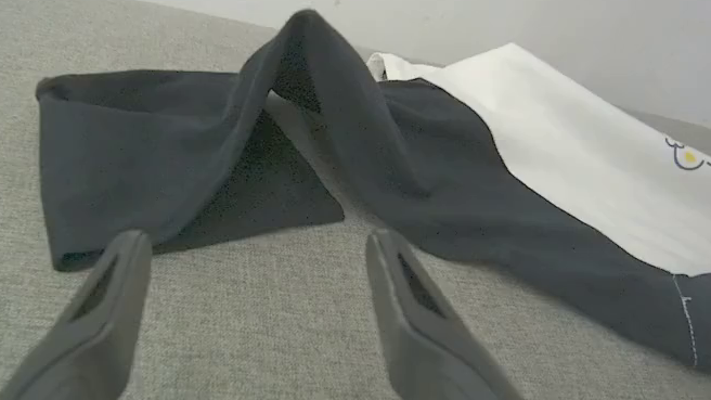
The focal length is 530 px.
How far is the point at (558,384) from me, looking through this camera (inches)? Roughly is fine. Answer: 9 in.
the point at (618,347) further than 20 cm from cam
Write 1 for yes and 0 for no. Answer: 1
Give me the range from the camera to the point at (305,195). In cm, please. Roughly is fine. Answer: 24 cm.
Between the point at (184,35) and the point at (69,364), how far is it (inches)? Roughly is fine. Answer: 13 in.
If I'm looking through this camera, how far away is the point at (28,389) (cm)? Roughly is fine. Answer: 6 cm.
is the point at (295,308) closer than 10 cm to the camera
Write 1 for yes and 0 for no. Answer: 0
